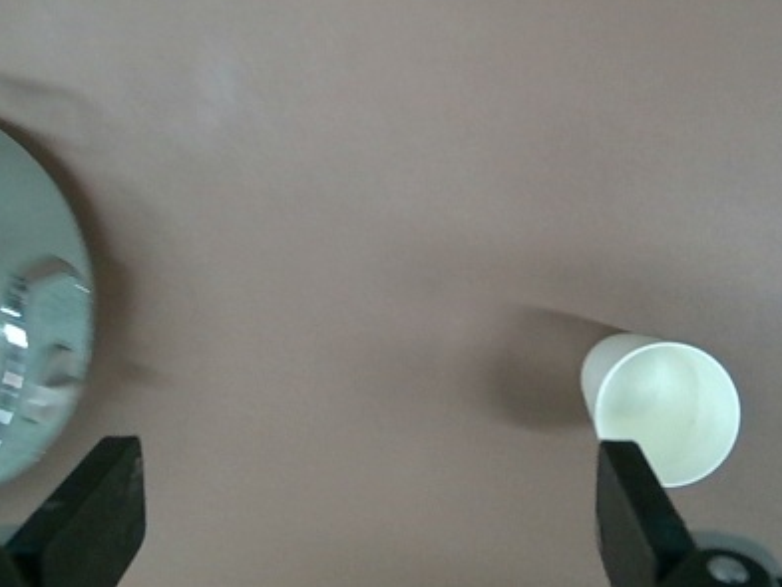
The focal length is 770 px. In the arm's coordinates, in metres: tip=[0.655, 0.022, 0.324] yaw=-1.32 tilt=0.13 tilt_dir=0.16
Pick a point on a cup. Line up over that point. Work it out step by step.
Cup: at (661, 394)
Going straight down, the gripper lands at: (397, 307)
Gap right in the image ≈ 0.148 m
Gap up in the image ≈ -0.044 m
Image right, in the arm's axes = (cos(yaw), sin(yaw)) = (cos(-1.32), sin(-1.32)) = (0.248, -0.969)
Image up, in the arm's axes = (-sin(yaw), cos(yaw)) = (0.969, 0.248)
Move = gap right * image right + gap up * image up = 0.148 * (0.248, -0.969) + (-0.044) * (0.969, 0.248) = (-0.006, -0.154) m
New position = tip + move = (0.655, 0.022) + (-0.006, -0.154) = (0.649, -0.132) m
Distance to move = sqrt((-0.006)^2 + (-0.154)^2) = 0.154 m
Already lined up (within 0.02 m)? 0.154 >= 0.02, so no
